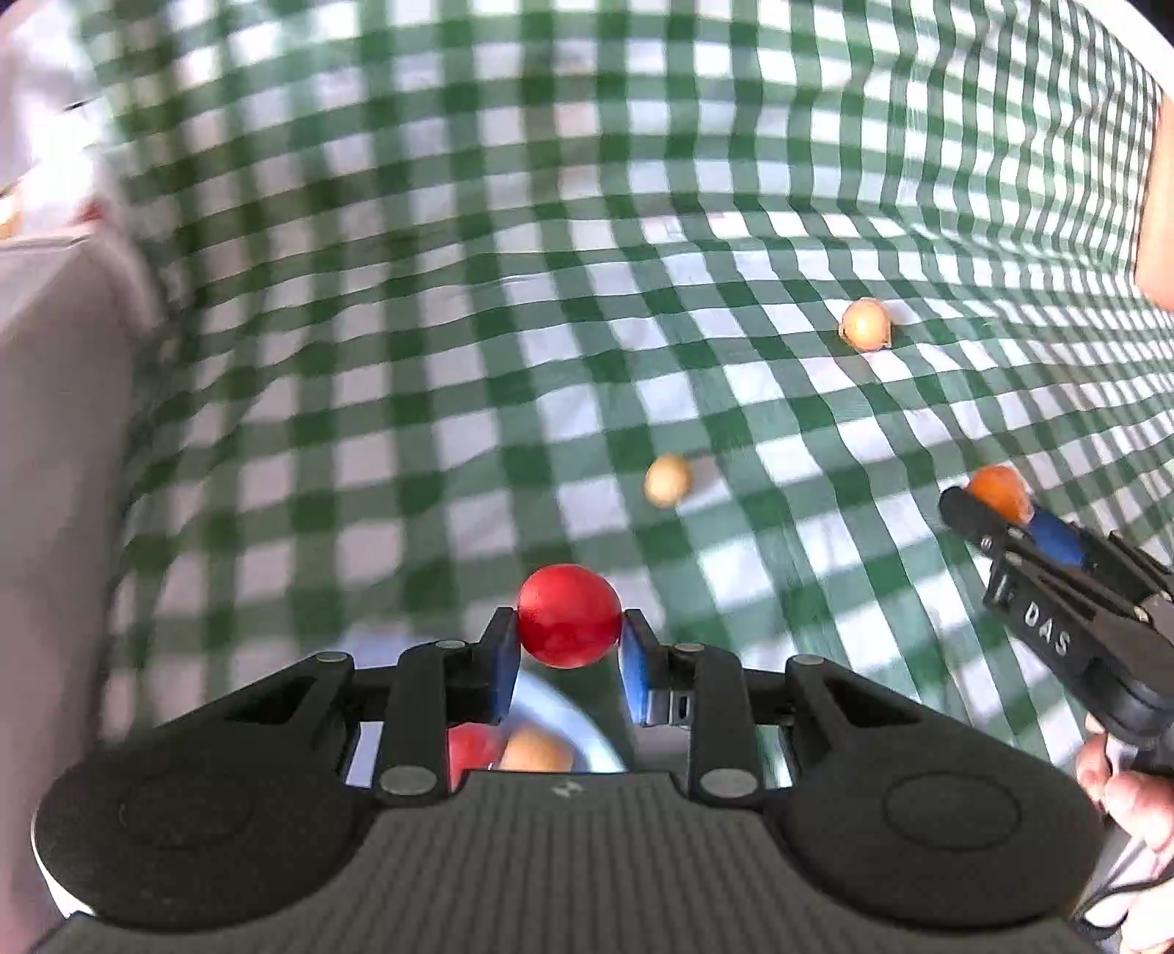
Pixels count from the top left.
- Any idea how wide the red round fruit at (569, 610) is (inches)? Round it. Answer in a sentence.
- It measures about 1 inch.
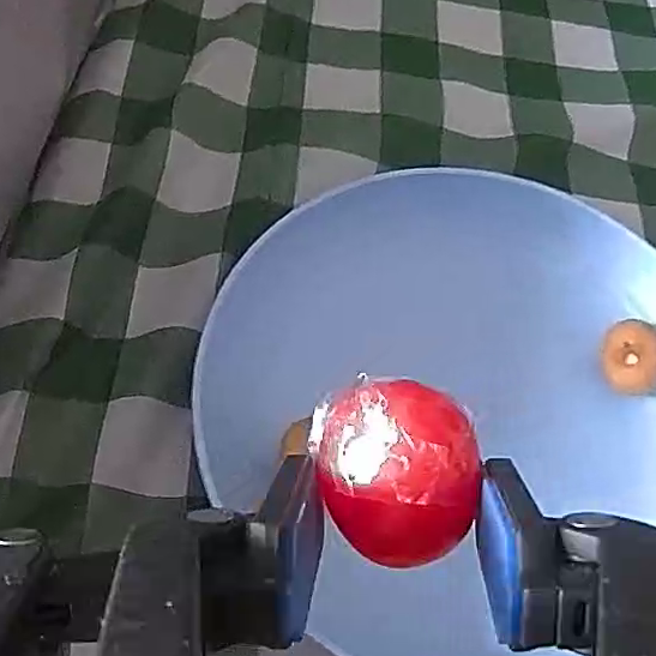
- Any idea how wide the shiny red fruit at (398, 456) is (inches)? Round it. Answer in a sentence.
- It measures about 1 inch.
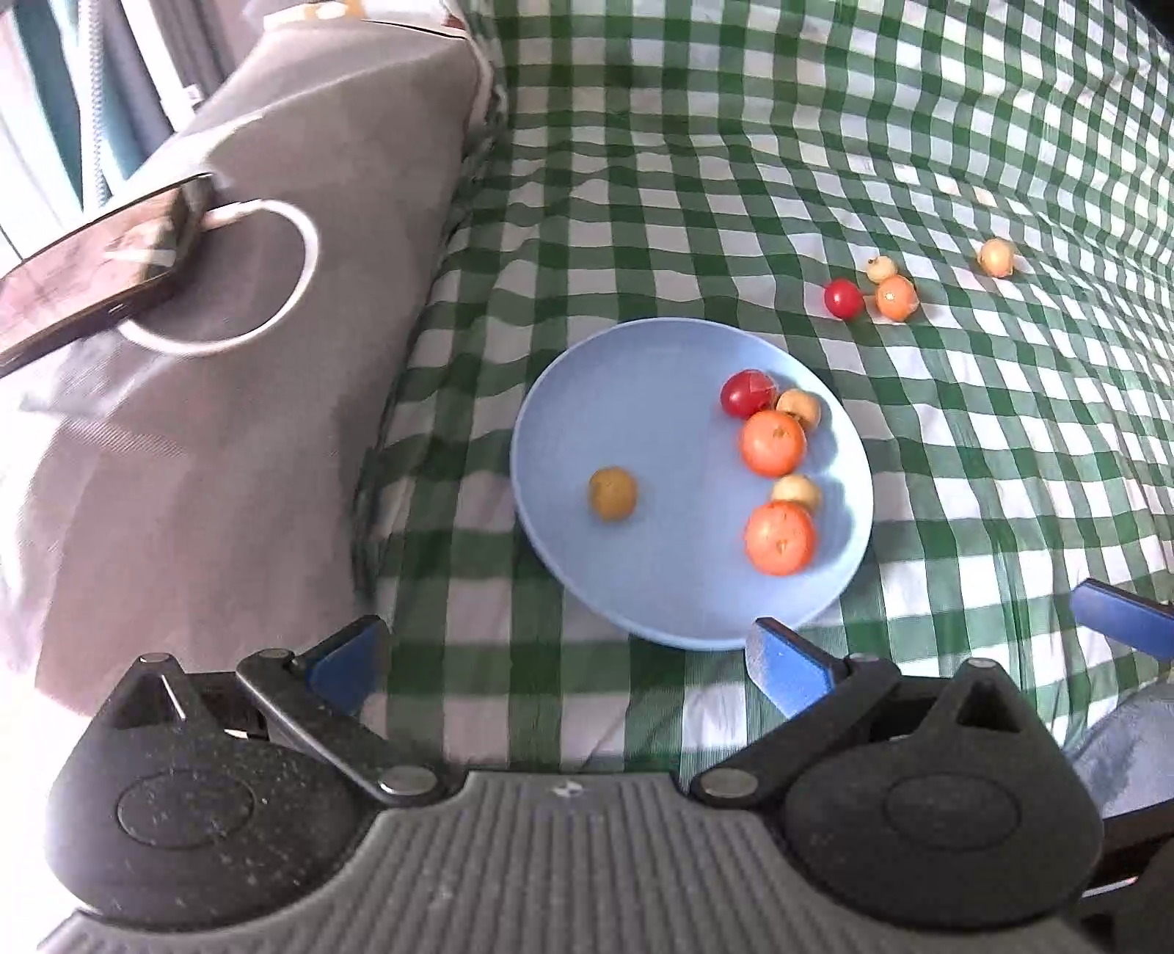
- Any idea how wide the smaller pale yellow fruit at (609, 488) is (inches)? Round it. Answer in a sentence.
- It measures about 1 inch.
